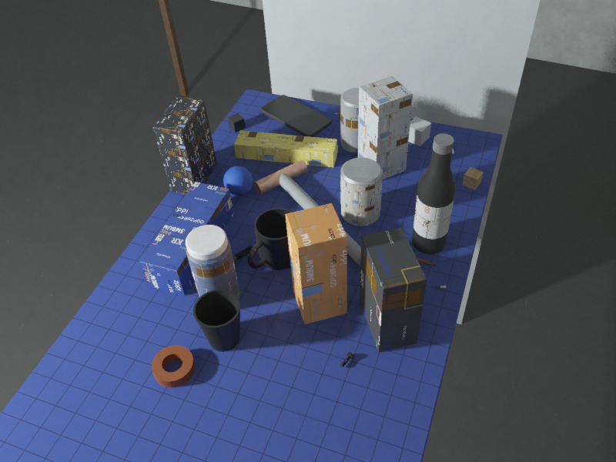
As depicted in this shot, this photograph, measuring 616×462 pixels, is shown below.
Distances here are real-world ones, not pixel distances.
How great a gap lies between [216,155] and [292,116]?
19.7cm

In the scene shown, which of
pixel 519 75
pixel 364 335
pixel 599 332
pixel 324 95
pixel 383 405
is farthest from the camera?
pixel 599 332

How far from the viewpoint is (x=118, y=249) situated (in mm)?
2362

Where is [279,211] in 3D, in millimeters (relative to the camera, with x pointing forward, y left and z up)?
(1049, 50, 34)

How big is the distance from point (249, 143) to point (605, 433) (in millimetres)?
1365

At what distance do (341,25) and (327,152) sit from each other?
386 mm

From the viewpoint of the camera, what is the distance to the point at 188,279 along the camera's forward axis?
1.023 meters

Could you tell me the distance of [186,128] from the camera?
109.3 cm

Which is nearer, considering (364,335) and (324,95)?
(364,335)

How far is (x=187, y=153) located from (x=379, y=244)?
0.440 m

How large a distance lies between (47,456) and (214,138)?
28.48 inches

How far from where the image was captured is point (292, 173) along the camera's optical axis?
3.926 ft

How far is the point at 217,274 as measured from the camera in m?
0.926

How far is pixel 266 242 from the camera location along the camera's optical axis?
3.298ft

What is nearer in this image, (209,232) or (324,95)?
(209,232)

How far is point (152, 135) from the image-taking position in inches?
112.43

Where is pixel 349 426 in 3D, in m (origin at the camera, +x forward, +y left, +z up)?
(0.851, -0.059, -0.276)

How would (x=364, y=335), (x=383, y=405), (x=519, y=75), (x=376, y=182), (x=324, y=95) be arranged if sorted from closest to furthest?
(x=383, y=405) → (x=364, y=335) → (x=376, y=182) → (x=519, y=75) → (x=324, y=95)

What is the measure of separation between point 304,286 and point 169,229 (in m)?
0.286

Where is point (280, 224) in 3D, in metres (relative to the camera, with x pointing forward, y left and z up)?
(1.073, 0.049, 0.012)

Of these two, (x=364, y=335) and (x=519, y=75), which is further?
(x=519, y=75)

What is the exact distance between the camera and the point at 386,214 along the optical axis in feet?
3.722

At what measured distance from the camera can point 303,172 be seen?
1.211m
